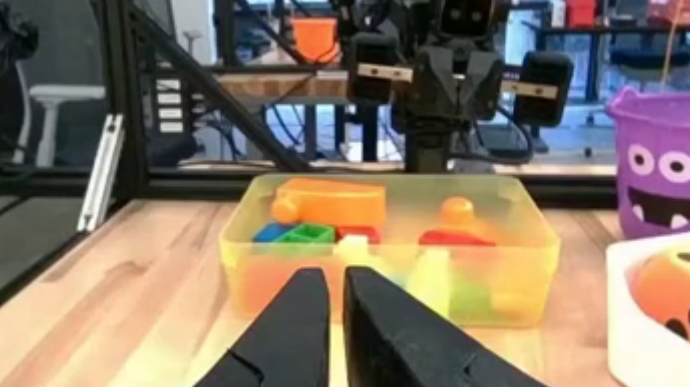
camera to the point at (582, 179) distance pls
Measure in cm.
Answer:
79 centimetres.
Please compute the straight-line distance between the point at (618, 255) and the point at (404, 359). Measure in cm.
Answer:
40 centimetres.
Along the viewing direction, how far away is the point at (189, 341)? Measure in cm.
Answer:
47 centimetres.
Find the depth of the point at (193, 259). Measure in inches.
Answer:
24 inches.
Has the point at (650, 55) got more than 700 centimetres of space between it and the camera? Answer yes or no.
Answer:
No.
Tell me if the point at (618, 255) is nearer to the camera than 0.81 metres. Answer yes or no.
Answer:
Yes.
